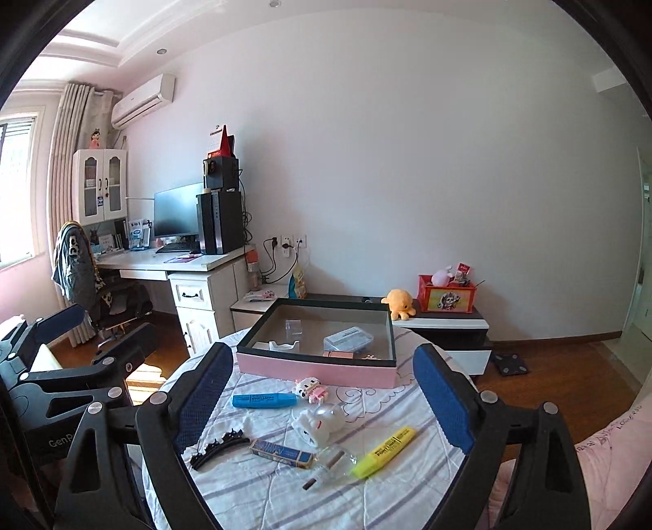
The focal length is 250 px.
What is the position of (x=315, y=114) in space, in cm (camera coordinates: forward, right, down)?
(135.9, -3.6, -105.2)

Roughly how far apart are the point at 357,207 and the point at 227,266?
0.851 m

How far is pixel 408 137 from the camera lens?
129.6 centimetres

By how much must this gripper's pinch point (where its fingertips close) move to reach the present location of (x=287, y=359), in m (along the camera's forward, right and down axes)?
(0.280, -0.059, 0.099)

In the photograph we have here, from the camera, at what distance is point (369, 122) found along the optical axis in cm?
131.6

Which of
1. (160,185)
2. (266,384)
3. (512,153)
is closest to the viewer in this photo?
(266,384)

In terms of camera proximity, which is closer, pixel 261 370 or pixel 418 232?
pixel 261 370

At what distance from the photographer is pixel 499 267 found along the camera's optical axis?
1392 millimetres

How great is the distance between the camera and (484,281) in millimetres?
1442

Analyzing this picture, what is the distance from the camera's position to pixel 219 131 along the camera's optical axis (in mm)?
1265

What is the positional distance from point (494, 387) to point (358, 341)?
52.30 inches

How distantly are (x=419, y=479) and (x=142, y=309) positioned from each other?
6.531 ft

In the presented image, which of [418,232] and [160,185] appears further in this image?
[160,185]

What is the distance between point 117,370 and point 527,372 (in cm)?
198.2

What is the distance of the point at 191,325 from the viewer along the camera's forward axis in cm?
132.7

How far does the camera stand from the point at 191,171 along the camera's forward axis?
1632mm

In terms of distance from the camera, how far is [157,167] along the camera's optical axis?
1686mm

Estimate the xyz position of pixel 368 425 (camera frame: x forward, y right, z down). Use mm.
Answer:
(315, 69, 211)

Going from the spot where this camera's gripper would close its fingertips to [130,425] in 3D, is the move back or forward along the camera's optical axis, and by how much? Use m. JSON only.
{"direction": "back", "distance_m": 0.071}

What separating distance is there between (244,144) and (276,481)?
5.877ft

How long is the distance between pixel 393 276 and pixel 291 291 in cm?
64.7

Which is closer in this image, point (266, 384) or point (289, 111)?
point (266, 384)

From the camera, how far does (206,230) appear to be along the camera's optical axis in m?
1.348

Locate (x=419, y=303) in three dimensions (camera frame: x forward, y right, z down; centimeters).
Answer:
(146.6, 60.6, 14.8)

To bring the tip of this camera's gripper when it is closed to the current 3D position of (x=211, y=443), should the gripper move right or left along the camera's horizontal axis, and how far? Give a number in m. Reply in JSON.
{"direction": "left", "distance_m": 0.149}

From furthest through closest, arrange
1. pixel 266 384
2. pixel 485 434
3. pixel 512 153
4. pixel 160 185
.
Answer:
pixel 160 185, pixel 512 153, pixel 266 384, pixel 485 434

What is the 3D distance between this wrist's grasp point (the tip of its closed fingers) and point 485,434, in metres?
0.091
